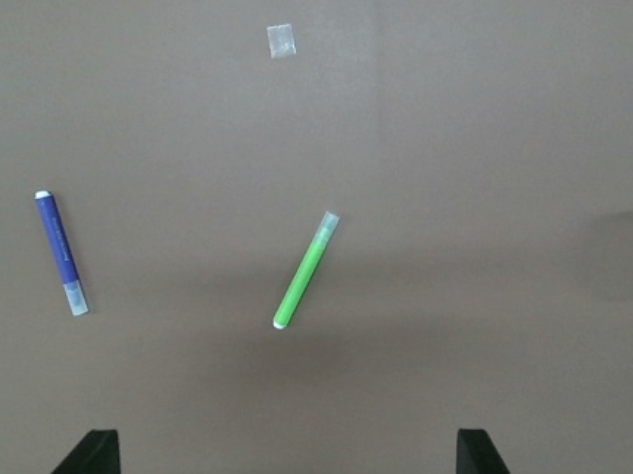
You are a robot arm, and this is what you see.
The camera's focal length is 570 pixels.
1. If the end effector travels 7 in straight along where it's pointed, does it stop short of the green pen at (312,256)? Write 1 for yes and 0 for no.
1
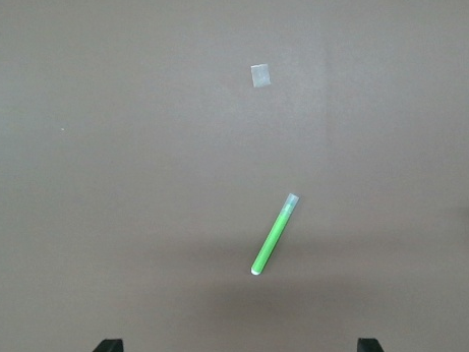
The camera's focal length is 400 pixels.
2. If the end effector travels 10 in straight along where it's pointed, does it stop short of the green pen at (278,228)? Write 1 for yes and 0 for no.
1
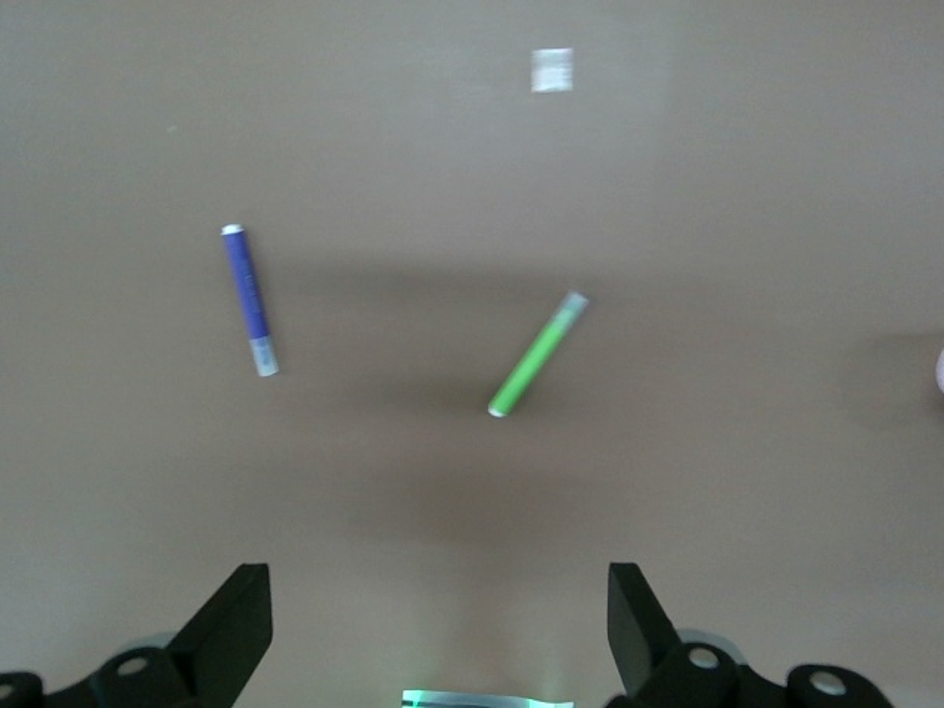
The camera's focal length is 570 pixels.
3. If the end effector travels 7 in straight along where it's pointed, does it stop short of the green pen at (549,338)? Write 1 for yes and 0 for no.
1
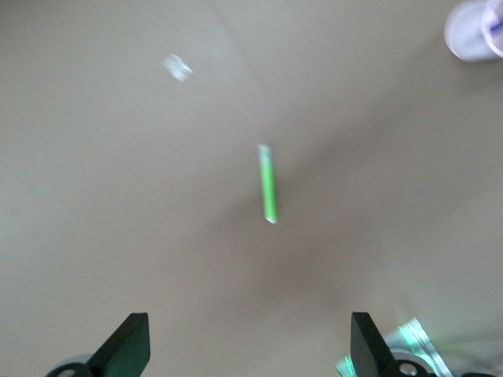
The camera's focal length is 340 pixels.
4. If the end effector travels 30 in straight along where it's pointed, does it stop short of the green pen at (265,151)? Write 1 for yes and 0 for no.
0
